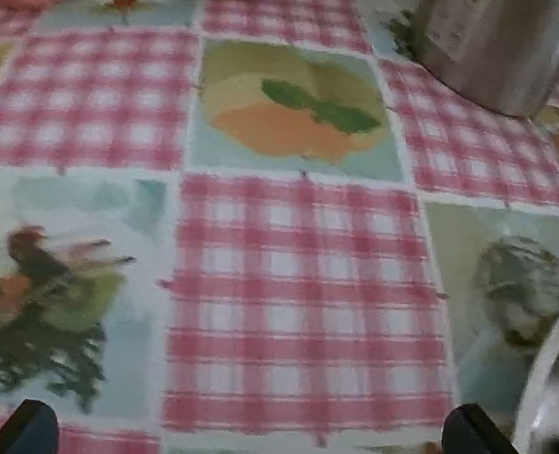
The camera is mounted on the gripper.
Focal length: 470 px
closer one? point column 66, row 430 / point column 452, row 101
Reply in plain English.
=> Of point column 66, row 430 and point column 452, row 101, the lower depth value goes to point column 66, row 430.
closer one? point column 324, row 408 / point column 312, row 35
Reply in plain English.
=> Of point column 324, row 408 and point column 312, row 35, the lower depth value goes to point column 324, row 408.
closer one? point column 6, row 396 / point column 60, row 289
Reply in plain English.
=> Of point column 6, row 396 and point column 60, row 289, the lower depth value goes to point column 6, row 396.
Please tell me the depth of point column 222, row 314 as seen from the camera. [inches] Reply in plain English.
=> The range from the camera to point column 222, row 314 is 7.4 inches.
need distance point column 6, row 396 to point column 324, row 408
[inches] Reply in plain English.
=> From point column 6, row 396 to point column 324, row 408 it is 5.1 inches.
